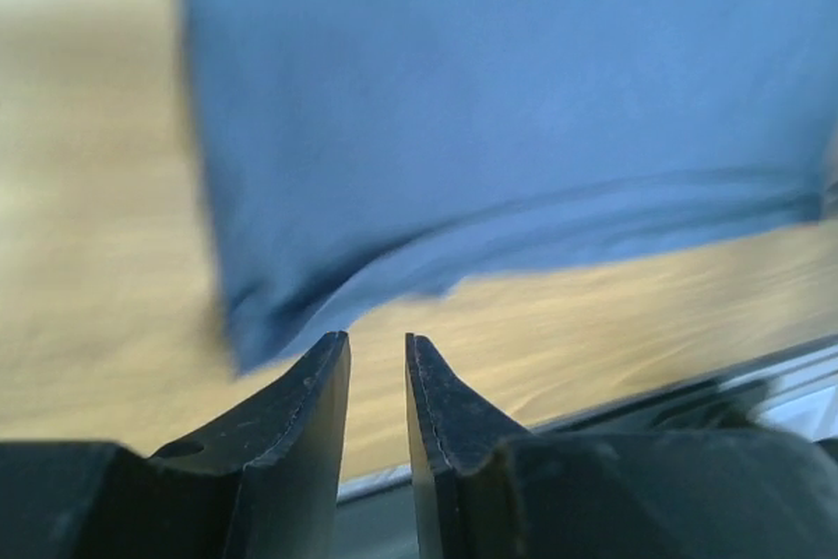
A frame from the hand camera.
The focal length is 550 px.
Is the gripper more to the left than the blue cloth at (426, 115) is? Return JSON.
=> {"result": true}
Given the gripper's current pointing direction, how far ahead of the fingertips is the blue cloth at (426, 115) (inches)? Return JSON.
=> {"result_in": 5.7}
